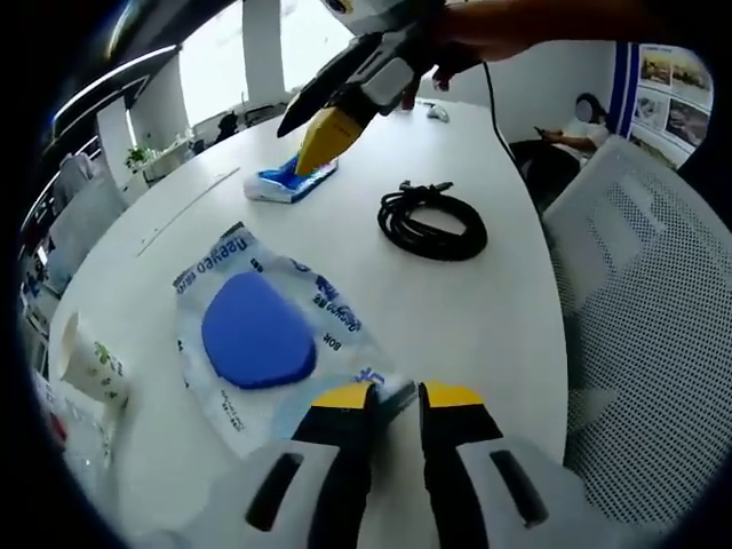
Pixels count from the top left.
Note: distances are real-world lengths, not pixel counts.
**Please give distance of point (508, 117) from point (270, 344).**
97.4 inches

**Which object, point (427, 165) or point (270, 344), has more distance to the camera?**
point (427, 165)

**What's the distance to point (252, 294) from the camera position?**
6.6 inches

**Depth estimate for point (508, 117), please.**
65.5 inches

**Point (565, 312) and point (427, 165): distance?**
11.7 inches

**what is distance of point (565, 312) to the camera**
7.5 inches

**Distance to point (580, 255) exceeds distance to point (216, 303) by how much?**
1.3 inches

